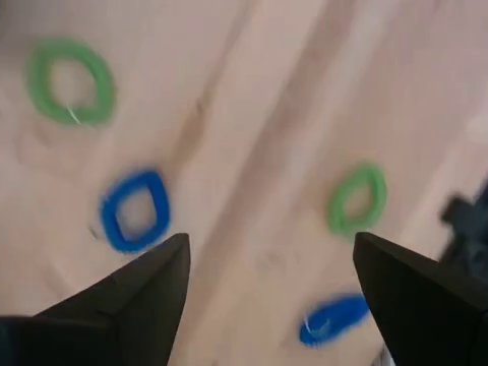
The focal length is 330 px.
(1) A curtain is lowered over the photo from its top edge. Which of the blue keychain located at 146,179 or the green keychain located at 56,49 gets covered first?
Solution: the green keychain
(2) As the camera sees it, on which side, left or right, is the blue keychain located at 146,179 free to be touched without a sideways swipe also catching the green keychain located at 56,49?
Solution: right
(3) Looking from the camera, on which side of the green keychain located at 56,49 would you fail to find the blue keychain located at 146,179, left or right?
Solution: left
